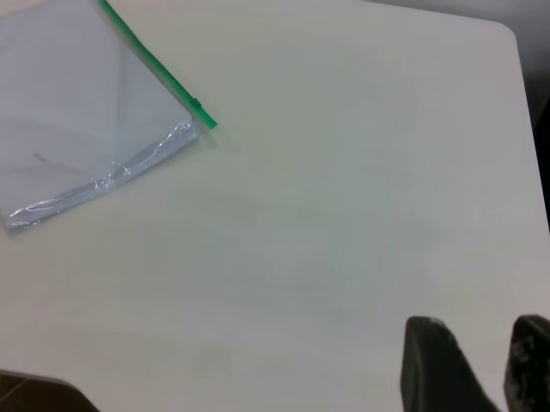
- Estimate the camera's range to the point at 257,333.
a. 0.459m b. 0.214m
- a.
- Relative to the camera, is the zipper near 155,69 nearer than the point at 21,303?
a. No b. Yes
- a.
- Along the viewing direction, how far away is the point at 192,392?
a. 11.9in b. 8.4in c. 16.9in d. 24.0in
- c.
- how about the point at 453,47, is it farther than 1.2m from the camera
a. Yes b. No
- b.
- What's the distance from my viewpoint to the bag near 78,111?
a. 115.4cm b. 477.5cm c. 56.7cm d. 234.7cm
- c.
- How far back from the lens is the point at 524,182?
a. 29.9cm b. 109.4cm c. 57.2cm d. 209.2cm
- c.
